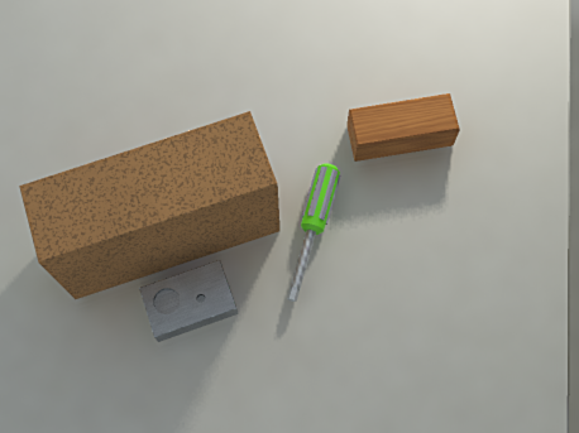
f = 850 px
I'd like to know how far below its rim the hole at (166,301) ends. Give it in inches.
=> 0.2 inches
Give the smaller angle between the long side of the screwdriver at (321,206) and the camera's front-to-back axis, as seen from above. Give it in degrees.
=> 17°
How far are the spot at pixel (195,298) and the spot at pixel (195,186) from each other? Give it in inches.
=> 4.3 inches
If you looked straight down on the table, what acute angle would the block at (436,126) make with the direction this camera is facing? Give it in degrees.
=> 82°
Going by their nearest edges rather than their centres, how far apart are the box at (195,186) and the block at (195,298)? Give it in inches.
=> 0.5 inches
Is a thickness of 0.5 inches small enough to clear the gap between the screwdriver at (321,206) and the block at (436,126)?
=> yes
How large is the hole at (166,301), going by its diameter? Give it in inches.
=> 0.8 inches
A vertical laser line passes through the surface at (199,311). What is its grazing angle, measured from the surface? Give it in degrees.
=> 90°
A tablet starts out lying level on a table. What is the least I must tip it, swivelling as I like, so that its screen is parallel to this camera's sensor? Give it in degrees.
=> 19°
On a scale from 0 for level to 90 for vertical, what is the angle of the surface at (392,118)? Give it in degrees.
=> 0°
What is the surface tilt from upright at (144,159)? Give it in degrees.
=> 90°
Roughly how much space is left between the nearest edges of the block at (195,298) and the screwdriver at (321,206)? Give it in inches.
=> 1.6 inches
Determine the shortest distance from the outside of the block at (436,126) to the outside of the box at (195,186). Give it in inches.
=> 3.2 inches
